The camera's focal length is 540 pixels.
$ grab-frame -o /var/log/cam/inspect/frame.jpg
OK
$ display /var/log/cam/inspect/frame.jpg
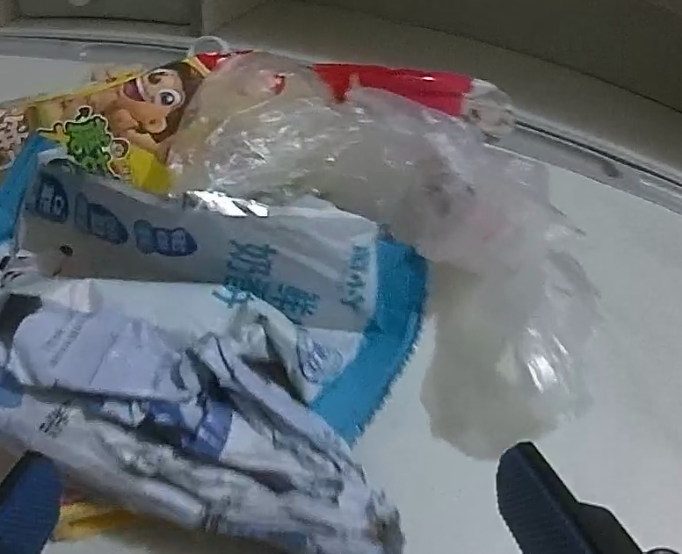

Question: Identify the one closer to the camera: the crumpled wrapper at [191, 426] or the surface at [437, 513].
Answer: The crumpled wrapper at [191, 426].

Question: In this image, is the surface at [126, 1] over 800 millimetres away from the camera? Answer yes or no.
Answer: No.

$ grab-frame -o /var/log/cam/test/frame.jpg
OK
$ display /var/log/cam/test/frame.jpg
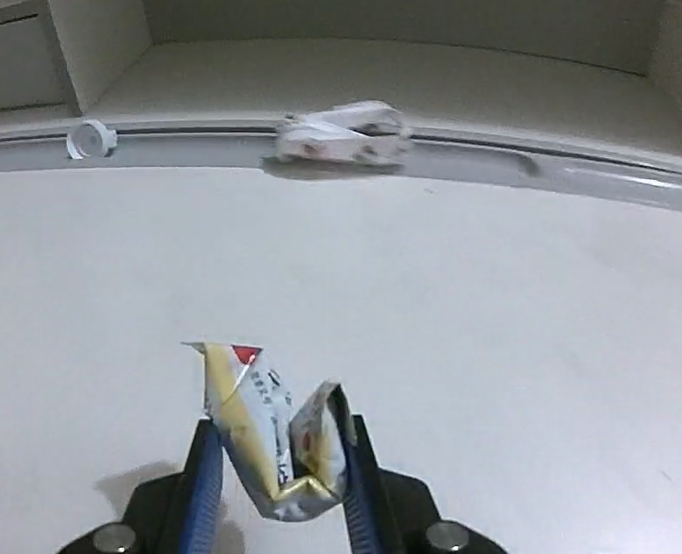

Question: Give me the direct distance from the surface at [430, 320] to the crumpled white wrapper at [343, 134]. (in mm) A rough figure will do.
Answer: Around 126 millimetres.

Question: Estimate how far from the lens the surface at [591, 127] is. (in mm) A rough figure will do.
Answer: Around 351 millimetres.

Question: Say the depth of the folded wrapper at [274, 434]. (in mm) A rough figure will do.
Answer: Around 106 millimetres.

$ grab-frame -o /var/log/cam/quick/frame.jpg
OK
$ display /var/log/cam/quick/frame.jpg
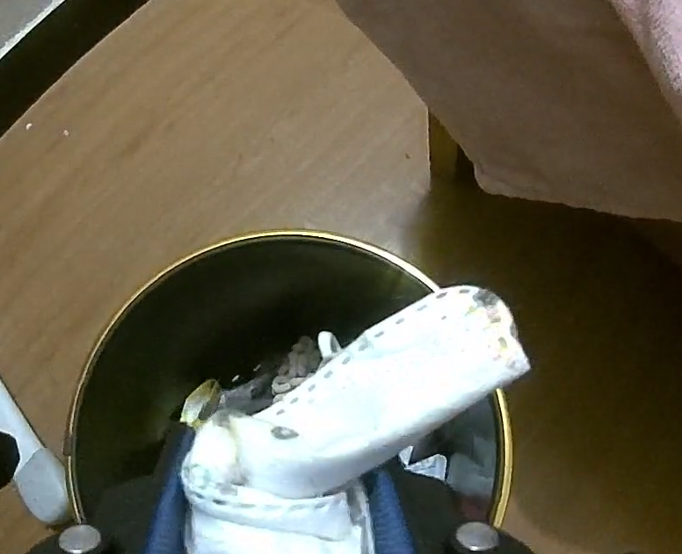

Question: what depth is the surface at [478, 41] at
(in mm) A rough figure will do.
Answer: Around 205 millimetres.

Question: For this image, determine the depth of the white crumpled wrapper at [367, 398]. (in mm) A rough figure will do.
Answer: Around 93 millimetres.

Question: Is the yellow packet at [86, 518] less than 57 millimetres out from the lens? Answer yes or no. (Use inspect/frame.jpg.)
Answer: No.

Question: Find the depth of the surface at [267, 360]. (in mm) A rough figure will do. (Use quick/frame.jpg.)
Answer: Around 399 millimetres.

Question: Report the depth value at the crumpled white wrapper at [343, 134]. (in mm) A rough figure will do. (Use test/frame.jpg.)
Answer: Around 300 millimetres.

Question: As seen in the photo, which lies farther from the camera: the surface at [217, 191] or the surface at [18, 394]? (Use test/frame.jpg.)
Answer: The surface at [217, 191].

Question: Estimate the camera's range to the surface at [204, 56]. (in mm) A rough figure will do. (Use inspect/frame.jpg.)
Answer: Around 201 millimetres.

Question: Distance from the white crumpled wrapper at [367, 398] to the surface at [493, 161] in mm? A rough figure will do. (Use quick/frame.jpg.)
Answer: Around 218 millimetres.

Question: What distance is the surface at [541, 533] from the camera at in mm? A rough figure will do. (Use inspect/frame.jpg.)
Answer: Around 92 millimetres.

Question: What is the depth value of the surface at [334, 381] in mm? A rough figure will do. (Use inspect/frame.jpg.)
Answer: Around 164 millimetres.

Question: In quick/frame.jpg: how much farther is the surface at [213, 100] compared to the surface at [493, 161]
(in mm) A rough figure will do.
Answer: Around 351 millimetres.

